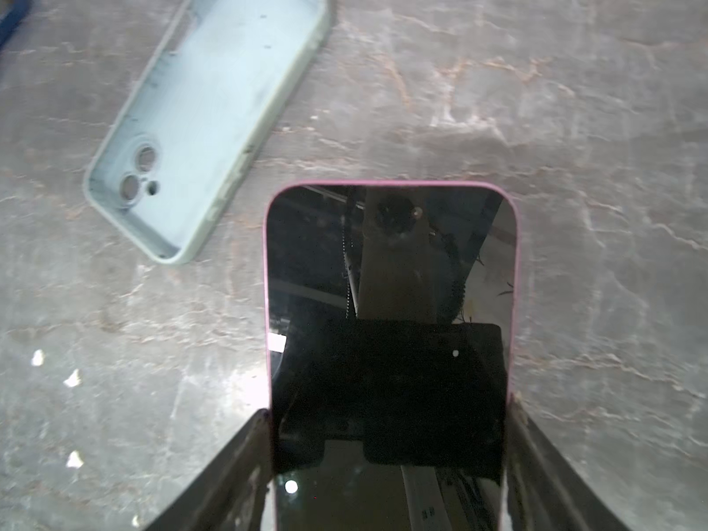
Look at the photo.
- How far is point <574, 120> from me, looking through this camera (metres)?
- Close to 0.112m.
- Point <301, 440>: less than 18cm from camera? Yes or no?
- yes
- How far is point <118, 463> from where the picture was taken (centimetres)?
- 17.6cm from the camera.
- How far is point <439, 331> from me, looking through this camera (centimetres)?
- Looks like 8.4cm.
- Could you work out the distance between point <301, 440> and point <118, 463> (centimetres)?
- Around 14.6cm.
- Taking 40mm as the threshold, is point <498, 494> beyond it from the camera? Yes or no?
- yes
